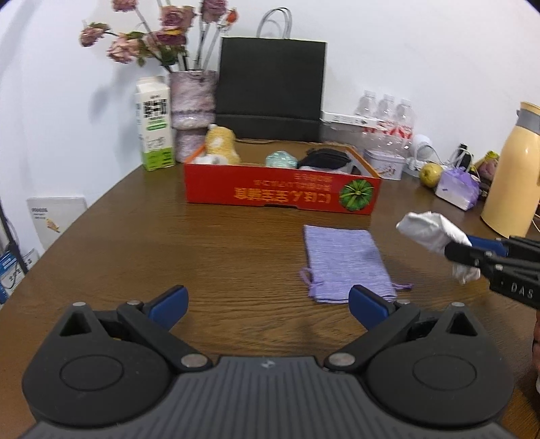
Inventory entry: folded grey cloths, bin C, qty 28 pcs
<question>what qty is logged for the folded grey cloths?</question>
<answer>The logged quantity is 28 pcs.</answer>
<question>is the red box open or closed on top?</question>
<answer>It's open, with several items visible inside.</answer>
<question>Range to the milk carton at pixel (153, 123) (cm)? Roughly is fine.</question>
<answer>52 centimeters</answer>
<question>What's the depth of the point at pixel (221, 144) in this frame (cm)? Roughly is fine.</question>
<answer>46 centimeters</answer>
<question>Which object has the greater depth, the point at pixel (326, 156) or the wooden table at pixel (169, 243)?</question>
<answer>The point at pixel (326, 156)</answer>
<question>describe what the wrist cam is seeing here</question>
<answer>A black gripper faces a brown wooden table with an open red box, a folded light-colored cloth, flowers in a vase and clear bottles, while another black gripper on the right holds a crumpled white item.</answer>
